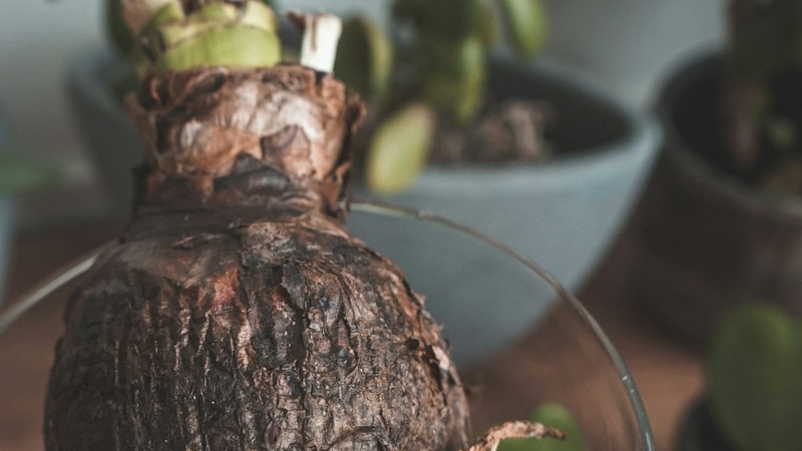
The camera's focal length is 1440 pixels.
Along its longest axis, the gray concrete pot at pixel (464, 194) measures 204 millimetres.
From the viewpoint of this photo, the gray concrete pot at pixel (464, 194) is 498 millimetres away.
